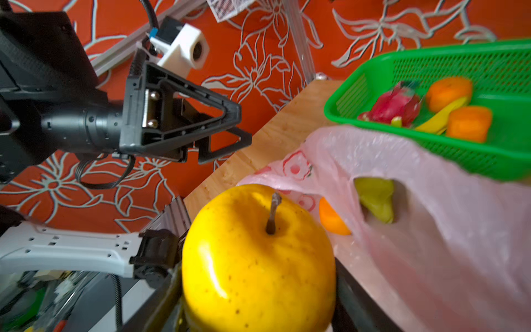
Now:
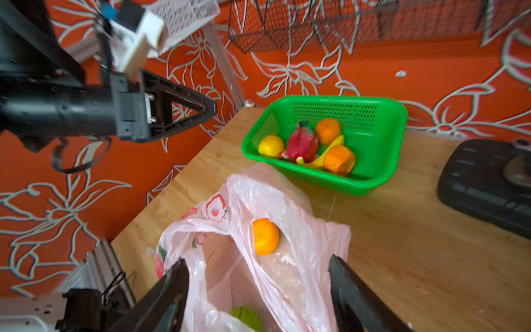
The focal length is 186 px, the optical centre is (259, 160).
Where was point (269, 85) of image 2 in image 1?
[350, 50]
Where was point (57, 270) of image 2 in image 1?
[144, 214]
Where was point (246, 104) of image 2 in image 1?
[317, 77]
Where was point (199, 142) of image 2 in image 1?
[264, 116]
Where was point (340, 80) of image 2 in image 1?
[466, 26]
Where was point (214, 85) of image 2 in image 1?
[285, 55]
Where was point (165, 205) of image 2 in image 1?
[230, 172]
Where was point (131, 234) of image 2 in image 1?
[200, 195]
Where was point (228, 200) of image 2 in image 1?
[314, 155]
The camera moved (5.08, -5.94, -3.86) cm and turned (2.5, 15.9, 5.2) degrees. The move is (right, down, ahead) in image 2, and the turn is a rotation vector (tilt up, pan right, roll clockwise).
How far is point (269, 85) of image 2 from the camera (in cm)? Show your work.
In image 1: (350, 50)
Lens distortion: small, but non-square pixels can throw off triangulation
Depth ≈ 73.9 cm
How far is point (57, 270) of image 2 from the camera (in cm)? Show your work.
In image 1: (144, 214)
Lens distortion: small, but non-square pixels can throw off triangulation
Depth ≈ 55.3 cm
